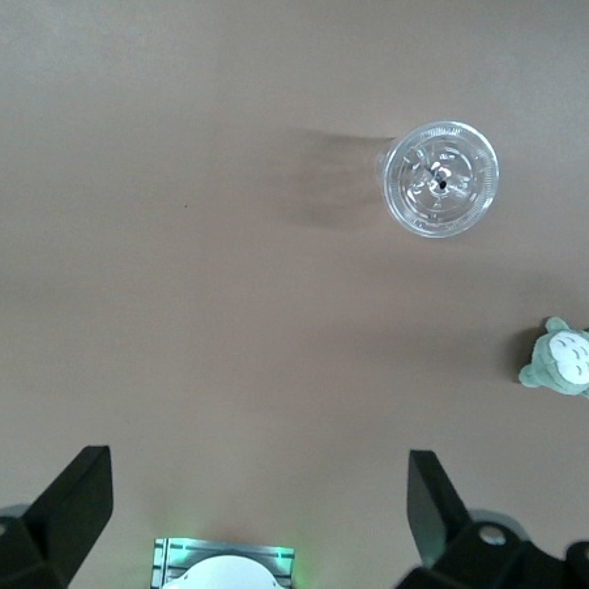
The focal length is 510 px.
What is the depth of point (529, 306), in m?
0.623
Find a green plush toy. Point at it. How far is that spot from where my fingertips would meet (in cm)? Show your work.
Where the fingertips would meet: at (265, 461), depth ~ 16.4 cm
Green plush toy: at (572, 363), depth ~ 57.6 cm
Forward = object depth - fingertip depth = 57.6 - 16.4 = 41.2 cm
Right of the fingertips ~ 32.6 cm
Down from the fingertips ~ 3.9 cm
Total distance = sqrt(forward**2 + right**2 + down**2) = sqrt(41.2**2 + 32.6**2 + 3.9**2) = 52.7 cm
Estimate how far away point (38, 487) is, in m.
0.666
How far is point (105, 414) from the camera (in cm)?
63.8
